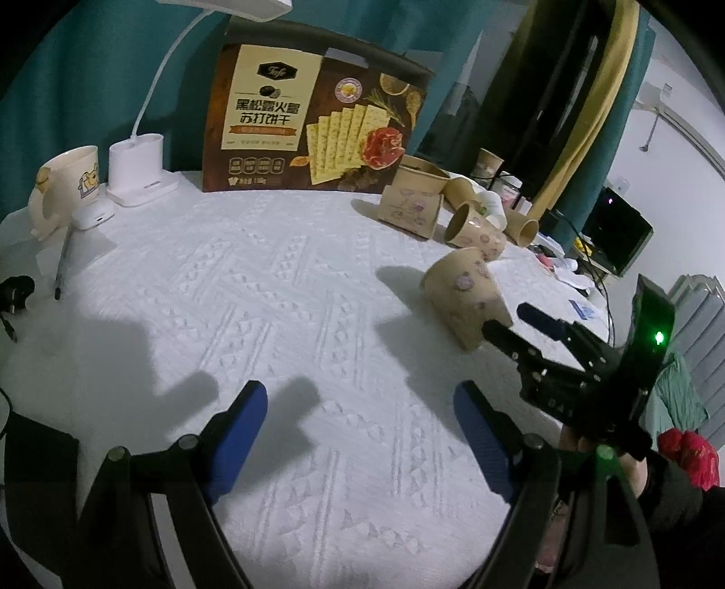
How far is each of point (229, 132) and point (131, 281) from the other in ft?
0.752

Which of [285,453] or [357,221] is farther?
[357,221]

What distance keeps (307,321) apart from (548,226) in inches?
27.92

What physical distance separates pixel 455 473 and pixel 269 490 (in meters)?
0.129

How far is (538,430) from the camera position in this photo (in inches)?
8.57

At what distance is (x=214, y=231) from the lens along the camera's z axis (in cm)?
27.2

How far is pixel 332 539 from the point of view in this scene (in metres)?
0.119

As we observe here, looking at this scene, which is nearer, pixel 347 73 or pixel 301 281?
pixel 301 281

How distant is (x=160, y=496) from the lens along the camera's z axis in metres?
0.100

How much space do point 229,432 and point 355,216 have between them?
360 mm

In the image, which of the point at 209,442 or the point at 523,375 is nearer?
the point at 209,442

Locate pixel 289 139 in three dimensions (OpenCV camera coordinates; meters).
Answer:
(-0.098, -0.238, 0.330)

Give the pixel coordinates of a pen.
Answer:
(61, 267)

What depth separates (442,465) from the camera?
172 millimetres

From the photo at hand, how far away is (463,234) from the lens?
38.4 cm

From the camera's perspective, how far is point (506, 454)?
0.218 ft

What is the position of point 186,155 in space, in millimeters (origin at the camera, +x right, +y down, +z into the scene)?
(-302, -268, 362)

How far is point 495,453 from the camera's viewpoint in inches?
2.86
